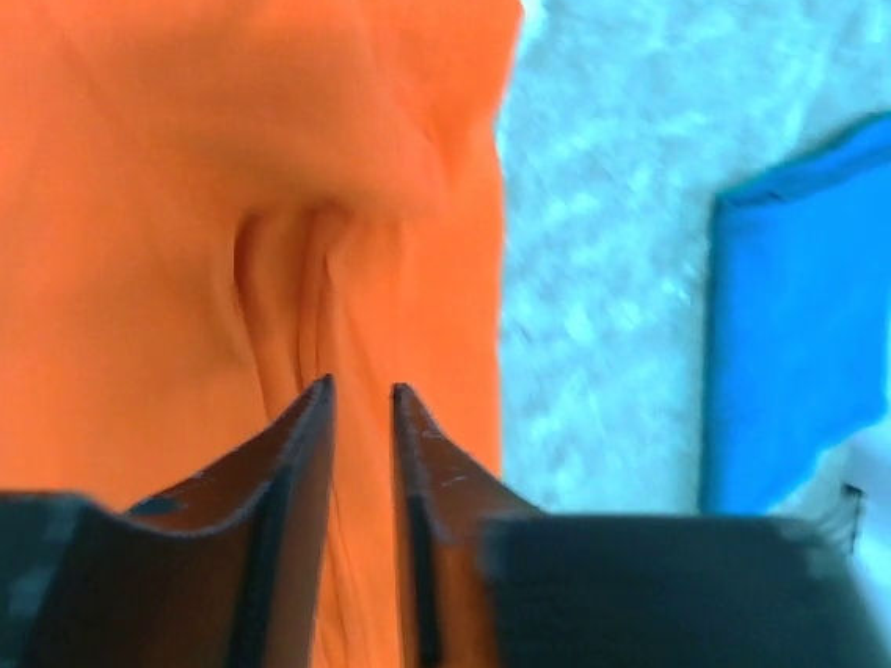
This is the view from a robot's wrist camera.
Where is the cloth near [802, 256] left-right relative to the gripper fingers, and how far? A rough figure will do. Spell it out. Twenty-four centimetres right
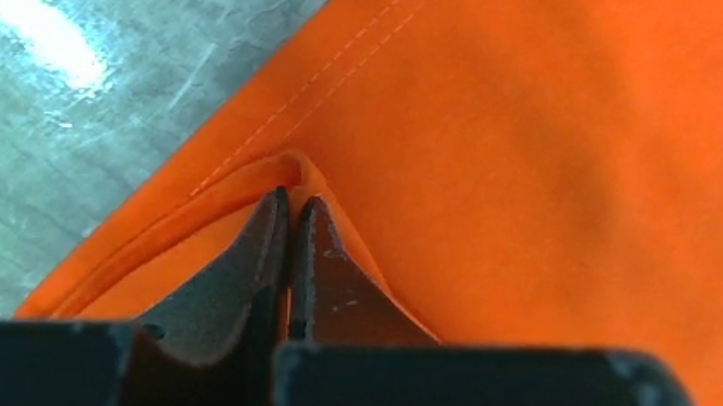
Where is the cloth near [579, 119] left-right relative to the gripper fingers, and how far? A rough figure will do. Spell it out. Seven centimetres right
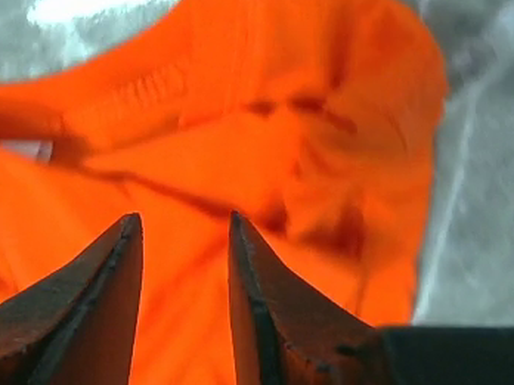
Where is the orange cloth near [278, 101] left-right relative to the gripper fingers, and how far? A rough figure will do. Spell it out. Three centimetres right
